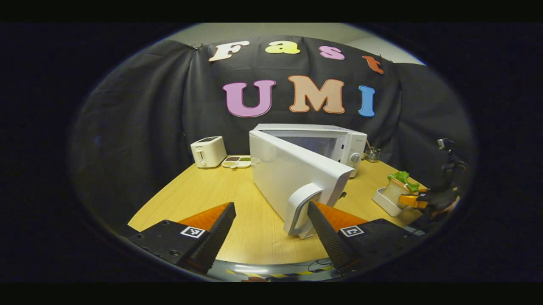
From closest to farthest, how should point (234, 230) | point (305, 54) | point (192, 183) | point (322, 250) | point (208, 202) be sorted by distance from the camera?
point (322, 250), point (234, 230), point (208, 202), point (192, 183), point (305, 54)

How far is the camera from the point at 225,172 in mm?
579

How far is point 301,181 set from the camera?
0.204 meters

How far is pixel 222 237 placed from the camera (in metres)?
0.093

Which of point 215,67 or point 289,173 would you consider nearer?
point 289,173

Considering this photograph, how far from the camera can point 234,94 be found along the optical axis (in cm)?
69.9

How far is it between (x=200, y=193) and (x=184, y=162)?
0.504m

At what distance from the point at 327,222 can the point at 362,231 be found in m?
0.036

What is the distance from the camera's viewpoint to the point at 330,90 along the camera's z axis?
2.239 ft

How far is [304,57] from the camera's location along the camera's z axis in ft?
1.990

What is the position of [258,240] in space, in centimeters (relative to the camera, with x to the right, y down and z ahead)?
(-2.8, 21.4, 24.1)

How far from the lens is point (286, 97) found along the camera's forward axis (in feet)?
2.286

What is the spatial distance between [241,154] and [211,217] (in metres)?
0.748

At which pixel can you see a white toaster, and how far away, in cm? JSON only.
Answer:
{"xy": [208, 151], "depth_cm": 57.7}

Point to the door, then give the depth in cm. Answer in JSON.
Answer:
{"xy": [292, 173], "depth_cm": 22.3}

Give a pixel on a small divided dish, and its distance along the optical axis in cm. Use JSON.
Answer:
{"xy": [236, 161], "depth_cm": 69.2}

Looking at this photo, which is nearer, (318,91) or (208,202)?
(208,202)

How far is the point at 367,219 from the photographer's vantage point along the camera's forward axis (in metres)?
0.267

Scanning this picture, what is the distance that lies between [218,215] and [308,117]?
756 millimetres

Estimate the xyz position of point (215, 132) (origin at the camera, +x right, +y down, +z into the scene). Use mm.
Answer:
(-344, -156, 770)
